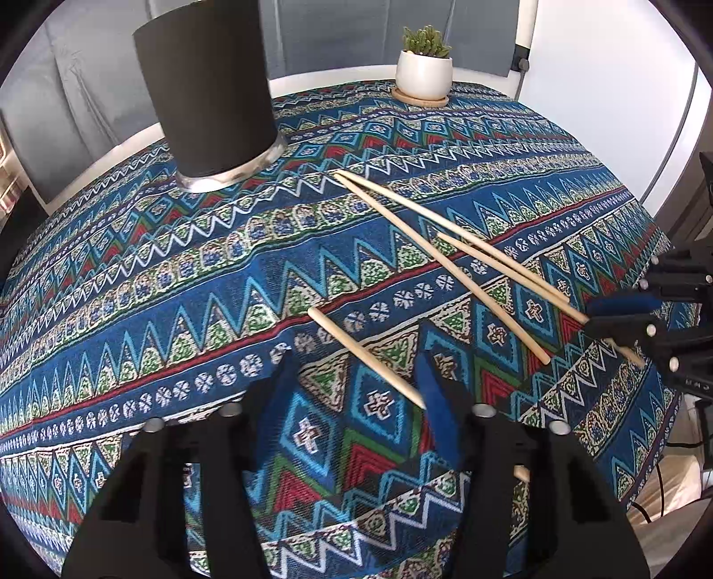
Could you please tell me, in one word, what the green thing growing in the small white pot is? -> Plant
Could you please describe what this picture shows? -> A robot's wrist camera looks over a round table with a patterned cloth, where several thin wooden sticks lie near a dark cylindrical container and a small potted plant, with black gripper fingers in the foreground and another gripper at the right.
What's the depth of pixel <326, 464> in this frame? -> Roughly 10.2 cm.
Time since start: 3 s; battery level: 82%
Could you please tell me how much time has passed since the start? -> 3 seconds
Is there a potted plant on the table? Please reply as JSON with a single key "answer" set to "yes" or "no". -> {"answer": "yes"}
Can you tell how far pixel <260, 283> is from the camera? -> Roughly 15.1 cm.
